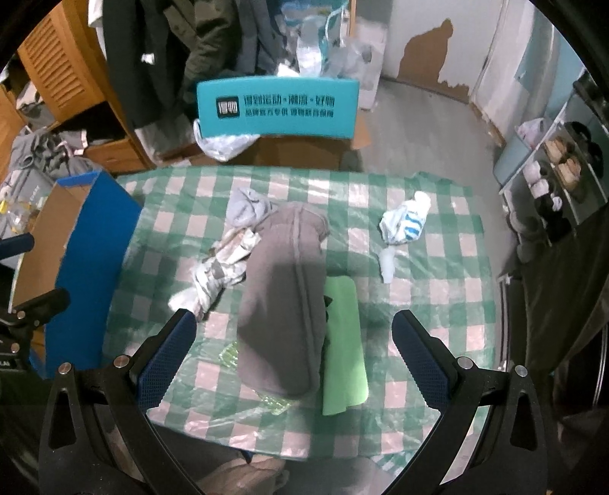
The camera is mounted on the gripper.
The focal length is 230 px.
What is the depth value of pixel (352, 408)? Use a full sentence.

From where the picture was taken, pixel (352, 408) is about 22.1 centimeters away.

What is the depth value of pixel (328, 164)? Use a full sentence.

From where the picture was taken, pixel (328, 164) is about 59.1 centimeters away.

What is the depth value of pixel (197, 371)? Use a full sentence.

From where the picture was taken, pixel (197, 371) is about 24.7 centimeters away.

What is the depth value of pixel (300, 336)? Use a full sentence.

From where the picture was taken, pixel (300, 336) is about 20.9 centimeters away.

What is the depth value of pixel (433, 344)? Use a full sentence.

From where the picture was taken, pixel (433, 344) is about 7.2 centimeters away.

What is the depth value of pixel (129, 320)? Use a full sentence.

From where the picture was taken, pixel (129, 320) is about 26.4 centimeters away.

